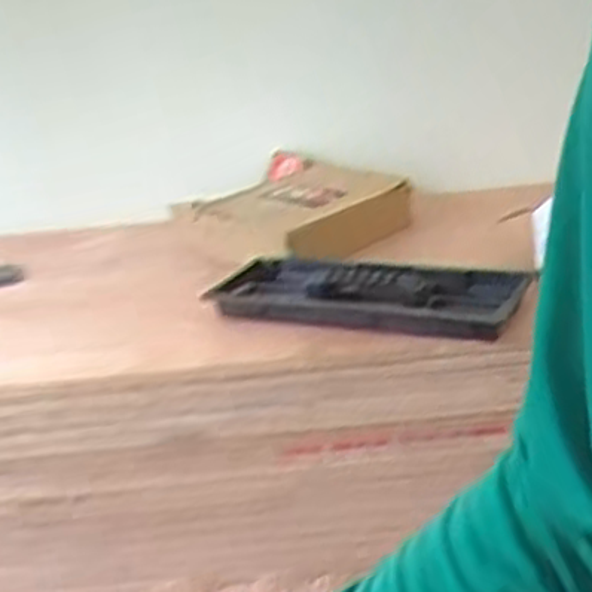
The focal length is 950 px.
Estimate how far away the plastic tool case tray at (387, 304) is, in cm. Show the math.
Edges: (208, 289), (518, 306)
Physical size ≈ 39.0 cm
Size in the image = √((518 − 208)² + (306 − 289)²) = 310 px
Distance from the camera = focal length × physical size / size in the image = 950 × 39.0 / 310 = 119.5 cm
